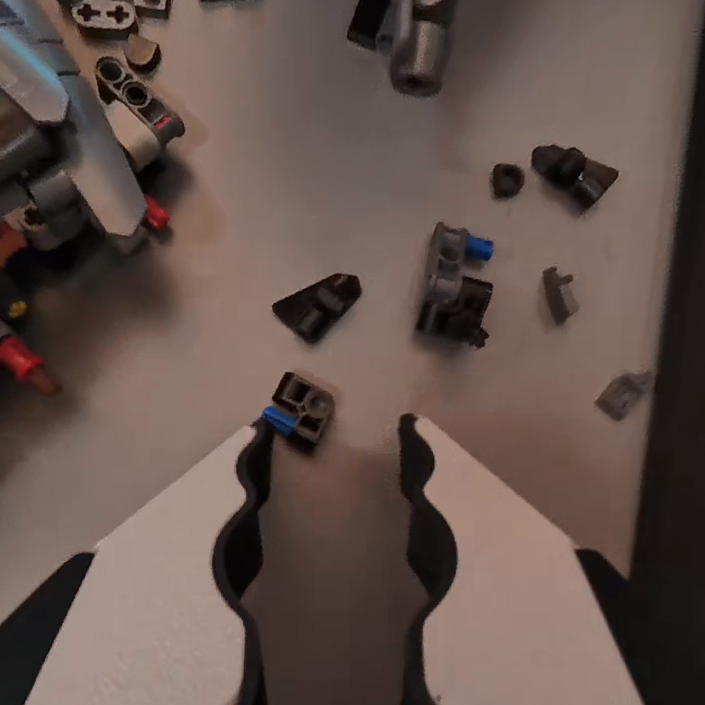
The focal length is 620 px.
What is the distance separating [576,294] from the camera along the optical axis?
182 mm

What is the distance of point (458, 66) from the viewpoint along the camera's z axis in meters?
0.196

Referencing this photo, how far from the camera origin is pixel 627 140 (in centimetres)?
19.7

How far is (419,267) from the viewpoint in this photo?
17.8 cm

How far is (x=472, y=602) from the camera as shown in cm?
7.9

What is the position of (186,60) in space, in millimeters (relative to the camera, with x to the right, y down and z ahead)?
(-44, -73, 185)

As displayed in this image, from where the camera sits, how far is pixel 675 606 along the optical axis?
0.481 feet

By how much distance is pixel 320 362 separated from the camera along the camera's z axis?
166 mm

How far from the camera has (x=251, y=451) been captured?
0.385ft

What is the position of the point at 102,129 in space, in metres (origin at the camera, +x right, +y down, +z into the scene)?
(-0.052, -0.043, 0.140)

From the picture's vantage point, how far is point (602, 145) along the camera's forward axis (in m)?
0.195
